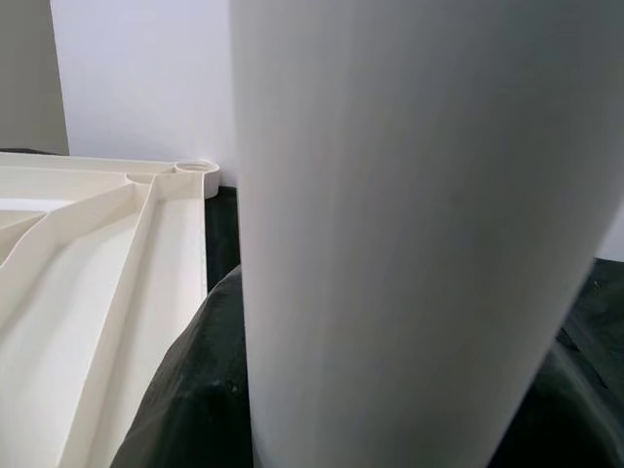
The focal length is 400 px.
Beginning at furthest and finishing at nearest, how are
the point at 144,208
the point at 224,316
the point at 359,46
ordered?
the point at 144,208 → the point at 224,316 → the point at 359,46

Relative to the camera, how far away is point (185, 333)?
0.066 metres

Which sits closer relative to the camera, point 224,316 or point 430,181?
point 430,181

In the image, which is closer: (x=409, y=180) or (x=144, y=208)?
(x=409, y=180)

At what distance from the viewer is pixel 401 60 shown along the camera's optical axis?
3.9cm

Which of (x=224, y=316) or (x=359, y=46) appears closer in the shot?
(x=359, y=46)

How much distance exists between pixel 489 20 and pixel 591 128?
1.7cm

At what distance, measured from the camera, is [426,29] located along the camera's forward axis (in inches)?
1.50

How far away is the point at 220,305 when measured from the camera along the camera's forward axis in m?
0.069

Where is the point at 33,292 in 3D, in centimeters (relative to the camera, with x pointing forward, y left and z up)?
(24.9, 17.4, -3.9)

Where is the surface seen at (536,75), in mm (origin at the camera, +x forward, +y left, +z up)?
(39, -23, 16)

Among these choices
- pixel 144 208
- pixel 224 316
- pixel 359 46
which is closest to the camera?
pixel 359 46

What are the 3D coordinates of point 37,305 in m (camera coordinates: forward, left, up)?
(0.238, 0.164, -0.045)

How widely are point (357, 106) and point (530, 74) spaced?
1.7 centimetres

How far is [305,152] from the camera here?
0.151ft

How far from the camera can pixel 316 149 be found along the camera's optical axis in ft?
0.148

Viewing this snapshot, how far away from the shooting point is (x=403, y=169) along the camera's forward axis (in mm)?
43

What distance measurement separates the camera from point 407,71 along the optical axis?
4.0cm

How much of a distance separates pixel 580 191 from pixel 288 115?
35 millimetres

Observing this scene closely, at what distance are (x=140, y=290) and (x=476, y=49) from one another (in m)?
0.261

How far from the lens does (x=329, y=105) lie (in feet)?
0.141

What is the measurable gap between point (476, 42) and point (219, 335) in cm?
5.2
